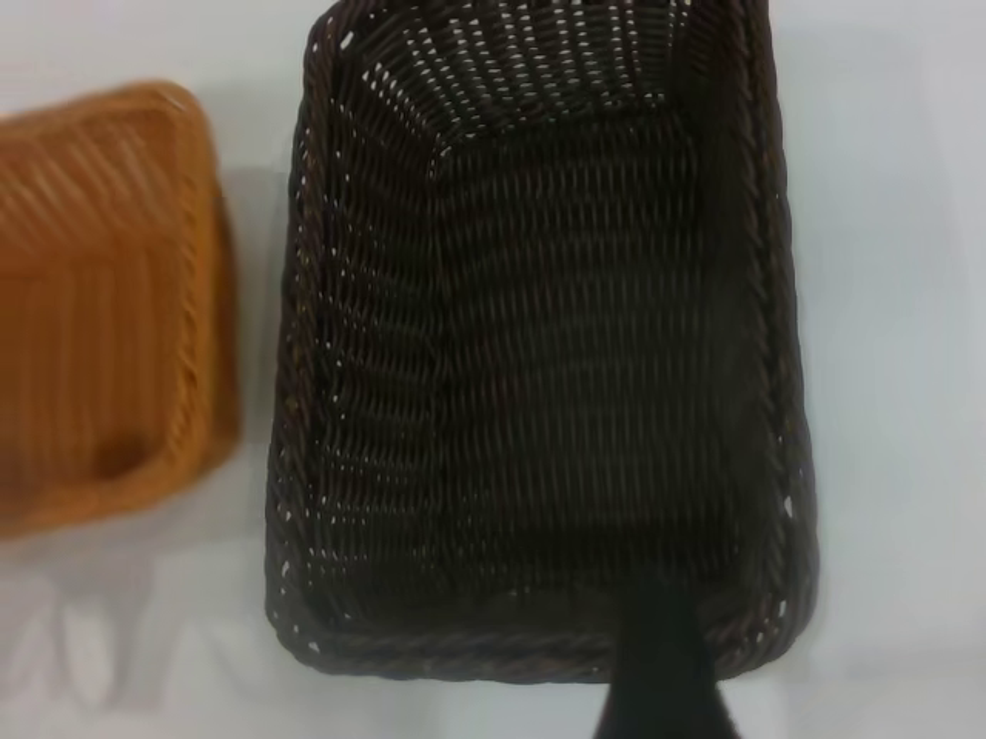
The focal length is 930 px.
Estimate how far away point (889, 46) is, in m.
0.438
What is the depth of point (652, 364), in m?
0.408
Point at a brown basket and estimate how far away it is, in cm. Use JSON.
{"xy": [539, 376], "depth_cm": 41.7}
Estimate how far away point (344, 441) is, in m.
0.372
